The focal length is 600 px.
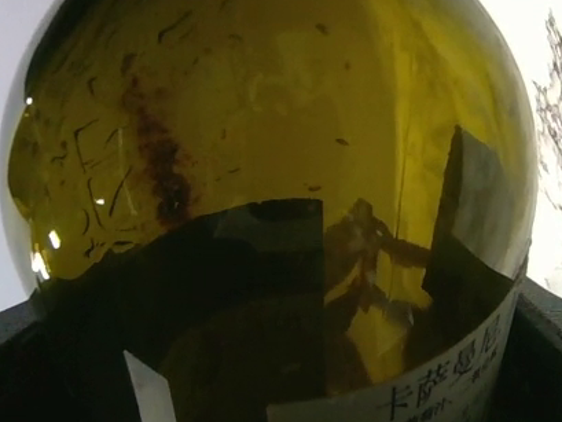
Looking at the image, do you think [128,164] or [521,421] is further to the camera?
[521,421]

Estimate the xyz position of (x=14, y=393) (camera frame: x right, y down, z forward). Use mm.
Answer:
(-36, 25, 86)

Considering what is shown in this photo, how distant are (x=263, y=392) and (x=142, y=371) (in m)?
0.015

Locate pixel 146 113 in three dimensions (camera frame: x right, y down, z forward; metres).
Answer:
(-0.014, -0.010, 0.064)

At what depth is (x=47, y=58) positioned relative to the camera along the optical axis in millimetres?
71

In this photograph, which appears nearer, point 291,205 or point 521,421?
point 291,205

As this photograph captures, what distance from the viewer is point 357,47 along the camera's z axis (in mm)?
63

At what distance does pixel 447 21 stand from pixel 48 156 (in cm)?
4.9

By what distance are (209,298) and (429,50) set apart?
37 millimetres

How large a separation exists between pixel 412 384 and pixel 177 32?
4.8 centimetres

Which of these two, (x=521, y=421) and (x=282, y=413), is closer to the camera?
(x=282, y=413)

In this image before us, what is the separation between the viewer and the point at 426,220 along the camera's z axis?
0.221 ft

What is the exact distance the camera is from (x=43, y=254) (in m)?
0.073

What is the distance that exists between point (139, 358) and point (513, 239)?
0.160 feet

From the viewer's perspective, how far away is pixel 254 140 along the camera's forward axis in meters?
0.063

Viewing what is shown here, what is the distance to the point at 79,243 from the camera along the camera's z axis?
0.070m

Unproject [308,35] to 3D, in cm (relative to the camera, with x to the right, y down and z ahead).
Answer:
(0.3, -1.9, 6.2)

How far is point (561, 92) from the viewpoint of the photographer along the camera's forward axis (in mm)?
393

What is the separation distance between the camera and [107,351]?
73 mm

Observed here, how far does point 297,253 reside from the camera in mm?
64
